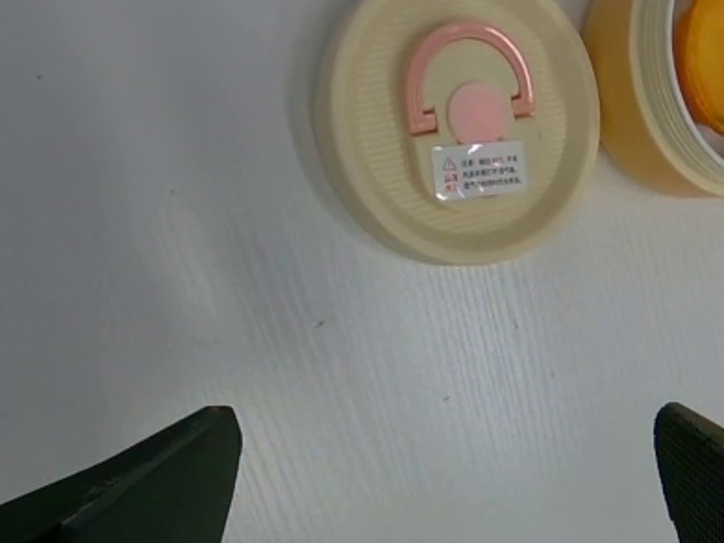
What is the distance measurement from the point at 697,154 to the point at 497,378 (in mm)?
121

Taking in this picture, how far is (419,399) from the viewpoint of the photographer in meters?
0.294

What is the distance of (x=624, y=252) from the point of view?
0.324 m

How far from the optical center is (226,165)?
26.8 cm

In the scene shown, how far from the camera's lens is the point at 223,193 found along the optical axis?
0.268 m

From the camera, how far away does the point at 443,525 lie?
0.300m

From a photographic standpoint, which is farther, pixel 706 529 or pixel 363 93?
pixel 363 93

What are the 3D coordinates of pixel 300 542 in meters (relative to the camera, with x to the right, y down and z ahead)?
(-0.024, 0.107, 0.281)

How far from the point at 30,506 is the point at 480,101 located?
0.737ft

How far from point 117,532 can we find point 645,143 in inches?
9.98

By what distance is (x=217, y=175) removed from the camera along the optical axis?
0.267 m

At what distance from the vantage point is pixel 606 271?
1.053ft

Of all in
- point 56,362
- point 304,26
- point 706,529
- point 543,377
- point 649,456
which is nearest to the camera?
point 706,529

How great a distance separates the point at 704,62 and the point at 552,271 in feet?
0.342

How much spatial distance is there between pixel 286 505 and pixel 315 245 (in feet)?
0.331

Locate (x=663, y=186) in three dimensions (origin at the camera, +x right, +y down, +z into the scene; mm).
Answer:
(131, -37, 305)

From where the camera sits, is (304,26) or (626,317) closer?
(304,26)

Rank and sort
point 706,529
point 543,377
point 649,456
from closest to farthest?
point 706,529
point 543,377
point 649,456

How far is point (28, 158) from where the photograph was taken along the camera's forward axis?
249mm

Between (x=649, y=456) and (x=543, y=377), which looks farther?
(x=649, y=456)

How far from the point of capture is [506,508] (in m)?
0.309

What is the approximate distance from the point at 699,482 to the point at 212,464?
0.088 metres

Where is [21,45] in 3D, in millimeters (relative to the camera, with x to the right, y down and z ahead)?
(-108, -71, 247)
